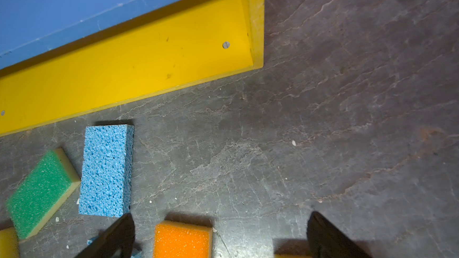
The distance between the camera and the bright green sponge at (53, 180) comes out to 26.9 cm.
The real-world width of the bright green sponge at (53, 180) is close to 7.2 cm.
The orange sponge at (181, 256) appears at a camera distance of 20.6 cm.
